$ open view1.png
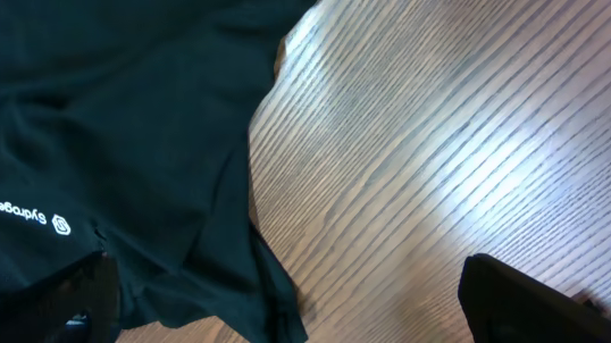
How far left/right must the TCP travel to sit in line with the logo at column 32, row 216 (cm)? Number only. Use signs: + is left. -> +25.7
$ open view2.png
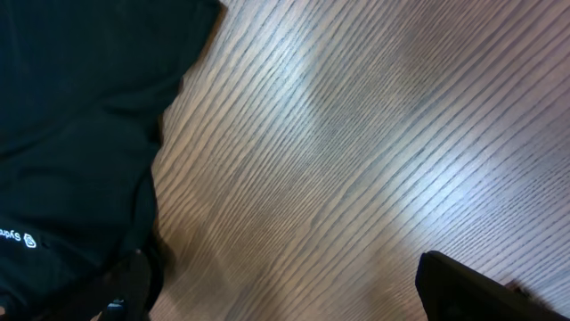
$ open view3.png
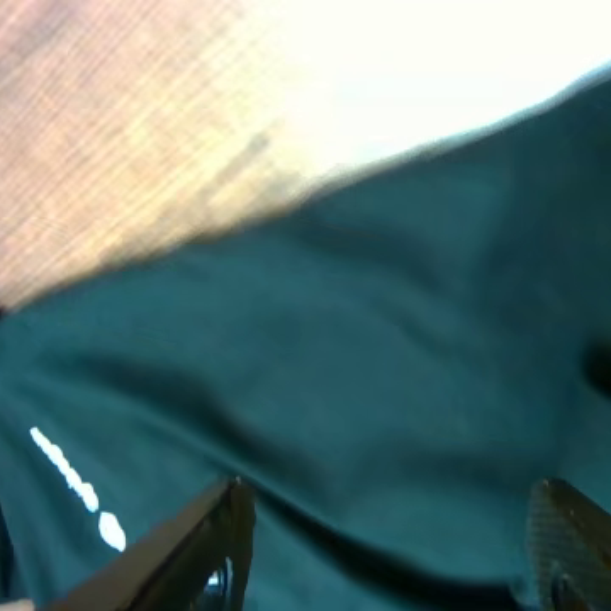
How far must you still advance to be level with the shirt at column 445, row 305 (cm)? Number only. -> 11.6
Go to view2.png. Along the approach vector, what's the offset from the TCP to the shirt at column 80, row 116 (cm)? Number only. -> 22.1
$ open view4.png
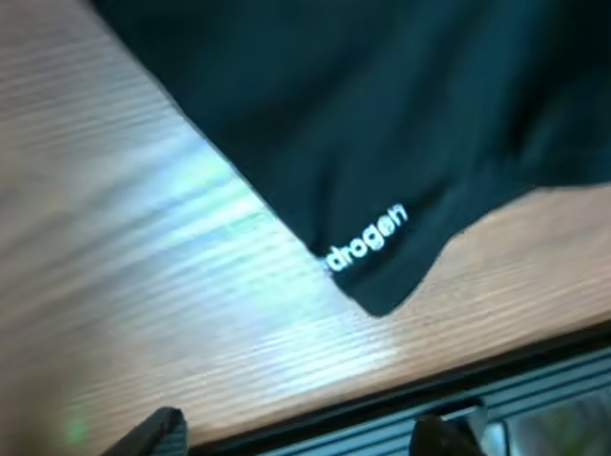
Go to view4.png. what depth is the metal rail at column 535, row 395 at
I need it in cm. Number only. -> 31.6
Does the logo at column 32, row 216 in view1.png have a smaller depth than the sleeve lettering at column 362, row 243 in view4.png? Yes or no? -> no
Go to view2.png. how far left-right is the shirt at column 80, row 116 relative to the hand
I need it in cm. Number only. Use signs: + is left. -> +21.5
